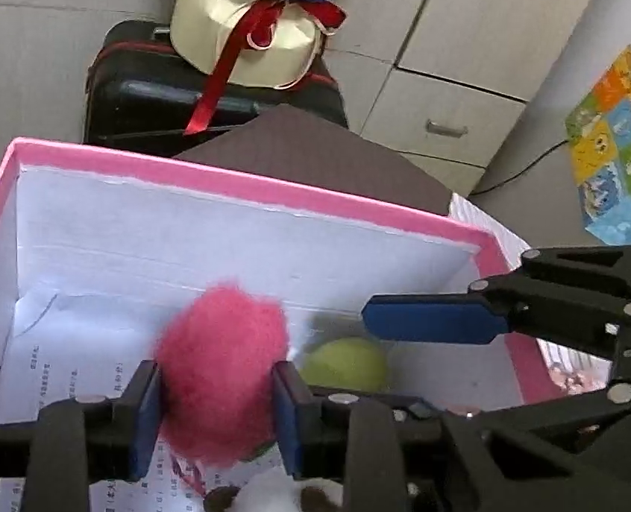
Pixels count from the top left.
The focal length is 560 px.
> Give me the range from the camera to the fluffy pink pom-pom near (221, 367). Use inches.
5.4
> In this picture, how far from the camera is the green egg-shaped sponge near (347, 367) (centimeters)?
25.7
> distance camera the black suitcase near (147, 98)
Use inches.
25.2
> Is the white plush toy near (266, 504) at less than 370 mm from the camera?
yes
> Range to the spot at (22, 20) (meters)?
0.699
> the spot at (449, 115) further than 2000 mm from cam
no
